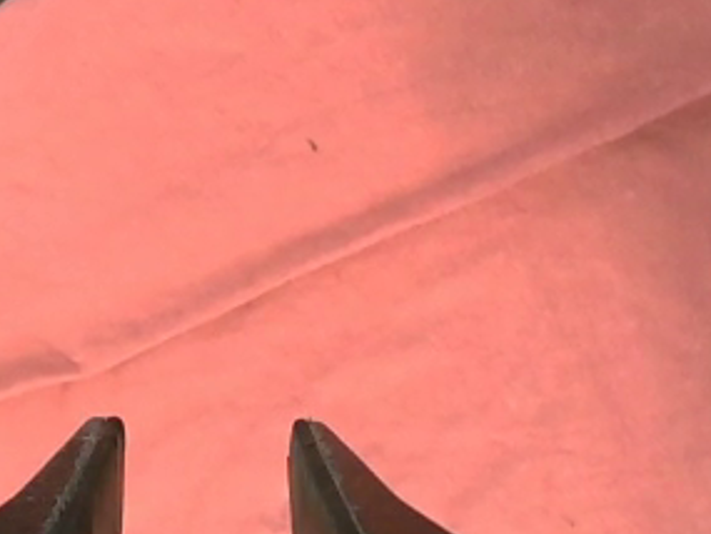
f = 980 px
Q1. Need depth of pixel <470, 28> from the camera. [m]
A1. 0.278 meters

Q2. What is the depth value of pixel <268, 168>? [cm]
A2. 31.3 centimeters

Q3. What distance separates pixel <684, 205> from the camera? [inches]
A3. 10.6 inches

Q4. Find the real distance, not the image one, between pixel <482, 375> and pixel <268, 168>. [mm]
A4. 93 millimeters

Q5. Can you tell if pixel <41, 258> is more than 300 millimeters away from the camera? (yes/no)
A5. Yes

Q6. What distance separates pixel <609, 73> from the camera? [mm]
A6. 268 millimeters

